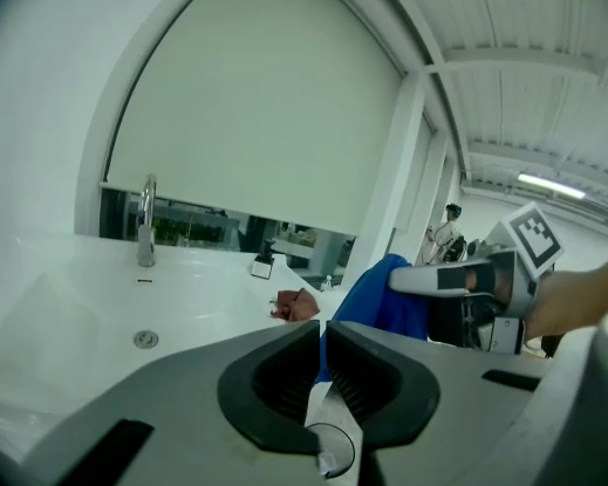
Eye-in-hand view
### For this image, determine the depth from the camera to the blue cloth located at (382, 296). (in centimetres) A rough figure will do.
Estimated at 17 cm.

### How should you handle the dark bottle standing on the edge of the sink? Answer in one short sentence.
Grip it gently around its body and keep it upright so it doesn't tip over or spill.

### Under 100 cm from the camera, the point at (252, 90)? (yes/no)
yes

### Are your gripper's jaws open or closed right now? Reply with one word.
Closed

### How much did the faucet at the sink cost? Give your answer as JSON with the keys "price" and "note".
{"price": null, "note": "The faucet's price can't be told from the photo."}

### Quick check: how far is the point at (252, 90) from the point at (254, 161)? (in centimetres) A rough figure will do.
I get 31 cm.

